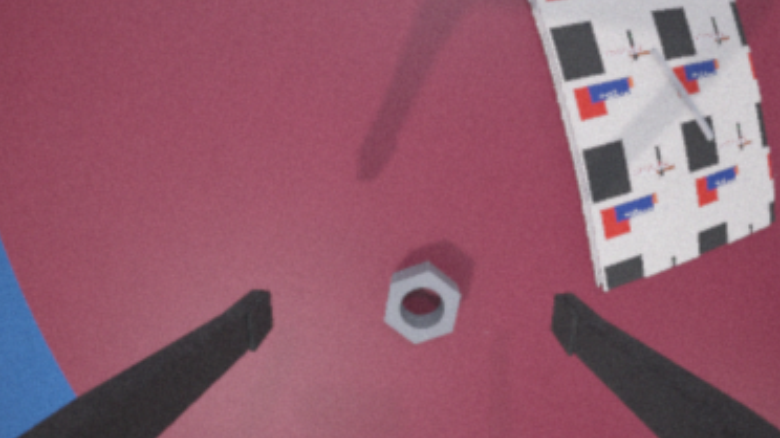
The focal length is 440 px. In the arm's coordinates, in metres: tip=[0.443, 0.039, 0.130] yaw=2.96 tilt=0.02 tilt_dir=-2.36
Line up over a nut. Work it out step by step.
Nut: at (424, 321)
Going straight down, the gripper lands at: (411, 262)
Offset right in the image ≈ 0.006 m
Offset up in the image ≈ -0.027 m
Image right, in the arm's axes = (cos(yaw), sin(yaw)) = (cos(2.96), sin(2.96)) = (-0.984, 0.181)
Image up, in the arm's axes = (-sin(yaw), cos(yaw)) = (-0.181, -0.984)
Move = offset right × image right + offset up × image up = 0.006 × (-0.984, 0.181) + (-0.027) × (-0.181, -0.984) = (-0.001, 0.028) m
New position = tip + move = (0.443, 0.039) + (-0.001, 0.028) = (0.442, 0.067) m
Length of the move = √((-0.001)² + 0.028²) = 0.028 m
Lined up before moving (within 0.02 m)? 0.028 ≥ 0.02, so no
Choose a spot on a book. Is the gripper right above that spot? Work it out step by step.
Book: at (634, 105)
Going straight down, the gripper lands at: (411, 262)
Offset right in the image ≈ 0.107 m
Offset up in the image ≈ 0.080 m
Image right, in the arm's axes = (cos(yaw), sin(yaw)) = (cos(2.96), sin(2.96)) = (-0.984, 0.181)
Image up, in the arm's axes = (-sin(yaw), cos(yaw)) = (-0.181, -0.984)
Move = offset right × image right + offset up × image up = 0.107 × (-0.984, 0.181) + 0.080 × (-0.181, -0.984) = (-0.120, -0.059) m
New position = tip + move = (0.443, 0.039) + (-0.120, -0.059) = (0.323, -0.020) m
Length of the move = √((-0.120)² + (-0.059)²) = 0.134 m
Lined up (within 0.02 m)? 0.134 ≥ 0.02, so no
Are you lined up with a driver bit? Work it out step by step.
Driver bit: at (682, 93)
Going straight down, the gripper lands at: (411, 262)
Offset right in the image ≈ 0.135 m
Offset up in the image ≈ 0.088 m
Image right, in the arm's axes = (cos(yaw), sin(yaw)) = (cos(2.96), sin(2.96)) = (-0.984, 0.181)
Image up, in the arm's axes = (-sin(yaw), cos(yaw)) = (-0.181, -0.984)
Move = offset right × image right + offset up × image up = 0.135 × (-0.984, 0.181) + 0.088 × (-0.181, -0.984) = (-0.149, -0.062) m
New position = tip + move = (0.443, 0.039) + (-0.149, -0.062) = (0.294, -0.023) m
Length of the move = √((-0.149)² + (-0.062)²) = 0.161 m
Lined up (within 0.02 m)? 0.161 ≥ 0.02, so no
